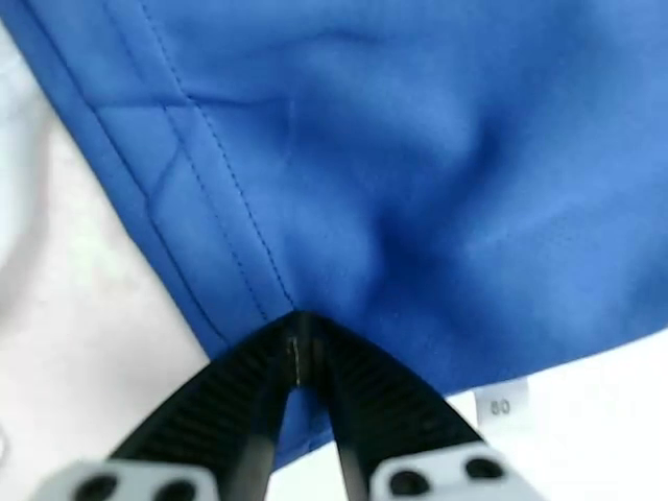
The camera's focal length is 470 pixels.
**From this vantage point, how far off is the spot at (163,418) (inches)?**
3.5

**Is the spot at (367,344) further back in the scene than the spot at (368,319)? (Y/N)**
N

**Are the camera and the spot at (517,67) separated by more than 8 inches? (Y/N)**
N

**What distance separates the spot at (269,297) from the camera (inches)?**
5.2

